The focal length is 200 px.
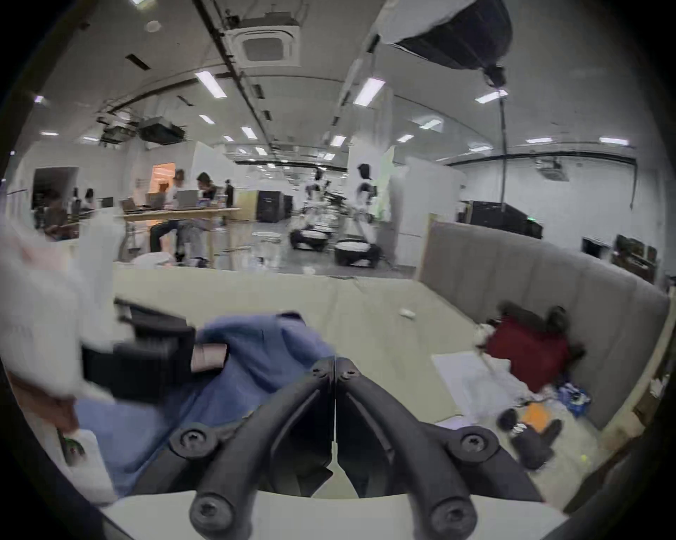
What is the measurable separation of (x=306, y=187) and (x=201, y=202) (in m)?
2.109

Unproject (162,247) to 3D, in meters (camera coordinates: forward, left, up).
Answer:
(1.936, 2.284, 0.297)

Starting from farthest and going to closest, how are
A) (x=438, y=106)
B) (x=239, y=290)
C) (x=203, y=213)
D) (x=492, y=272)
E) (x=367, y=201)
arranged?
(x=438, y=106), (x=367, y=201), (x=203, y=213), (x=239, y=290), (x=492, y=272)

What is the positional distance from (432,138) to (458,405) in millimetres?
8478

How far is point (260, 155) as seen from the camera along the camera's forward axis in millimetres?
7103

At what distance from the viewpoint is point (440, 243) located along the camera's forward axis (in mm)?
872

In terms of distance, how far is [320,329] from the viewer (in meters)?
0.527

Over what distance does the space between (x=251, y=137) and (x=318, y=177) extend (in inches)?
190.11

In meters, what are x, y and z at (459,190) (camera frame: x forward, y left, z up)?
(2.672, -1.938, 1.280)

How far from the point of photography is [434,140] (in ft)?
19.907

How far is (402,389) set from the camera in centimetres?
34.5

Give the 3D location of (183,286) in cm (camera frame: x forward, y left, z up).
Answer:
(63.2, 60.5, -6.5)

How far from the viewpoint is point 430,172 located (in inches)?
102.88

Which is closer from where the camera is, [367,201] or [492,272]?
[492,272]

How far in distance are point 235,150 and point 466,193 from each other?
937.0cm

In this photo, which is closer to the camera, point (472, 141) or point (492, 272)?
point (492, 272)

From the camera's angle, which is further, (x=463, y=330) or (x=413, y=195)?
(x=413, y=195)

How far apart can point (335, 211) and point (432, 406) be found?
149.81 inches

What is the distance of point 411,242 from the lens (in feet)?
9.678

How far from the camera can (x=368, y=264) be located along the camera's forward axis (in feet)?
9.496

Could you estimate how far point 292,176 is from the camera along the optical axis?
7.308 metres

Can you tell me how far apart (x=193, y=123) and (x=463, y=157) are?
10.341 m

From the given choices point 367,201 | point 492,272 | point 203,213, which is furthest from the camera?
point 367,201
